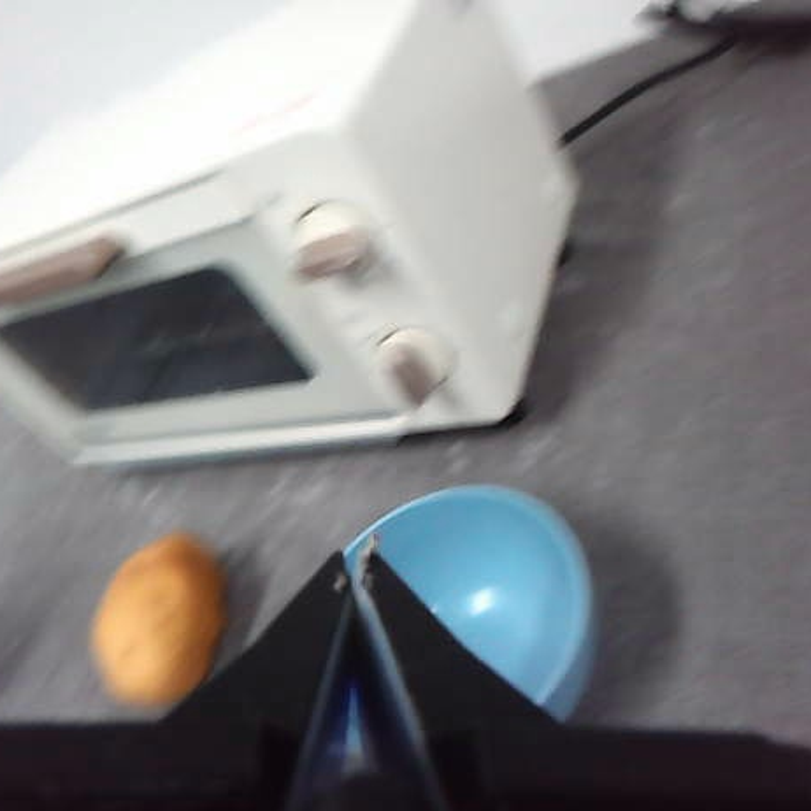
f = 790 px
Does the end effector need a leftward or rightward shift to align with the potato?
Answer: left
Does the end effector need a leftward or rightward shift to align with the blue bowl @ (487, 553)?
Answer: right
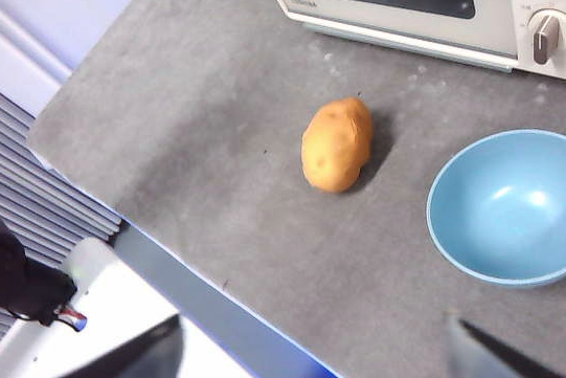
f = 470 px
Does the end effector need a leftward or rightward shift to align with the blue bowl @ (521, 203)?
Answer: right
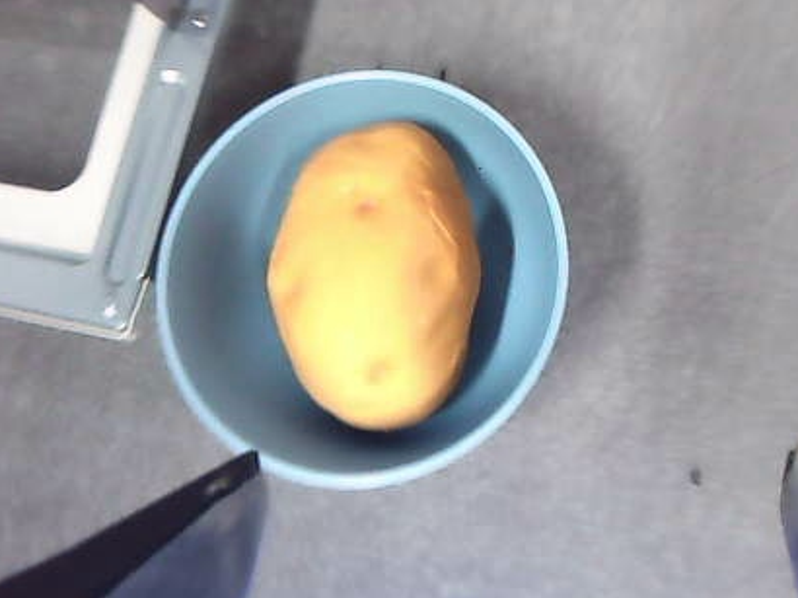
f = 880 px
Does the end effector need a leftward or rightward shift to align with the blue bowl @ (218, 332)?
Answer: left
